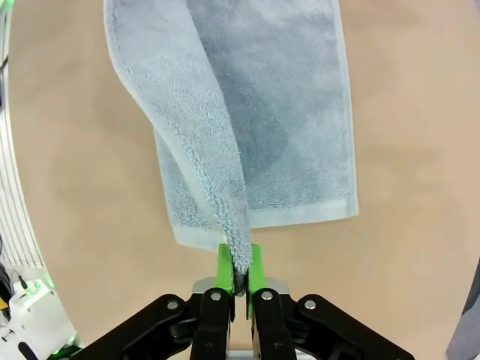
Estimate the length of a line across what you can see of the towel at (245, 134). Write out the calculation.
Real size ≈ 18.3 cm
Edges: (155, 142), (352, 126)
Size in the image = √((352 − 155)² + (142 − 126)²) = 198 px
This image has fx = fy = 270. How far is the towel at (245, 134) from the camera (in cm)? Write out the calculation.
Distance = focal length × real size / size in the image = 270 × 18.3 / 198 = 25.0 cm
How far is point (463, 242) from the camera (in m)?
0.25
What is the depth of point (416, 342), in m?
0.29
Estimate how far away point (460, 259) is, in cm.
25.1
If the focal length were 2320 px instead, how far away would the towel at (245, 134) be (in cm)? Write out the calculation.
Distance = focal length × real size / size in the image = 2320 × 18.3 / 198 = 214.4 cm
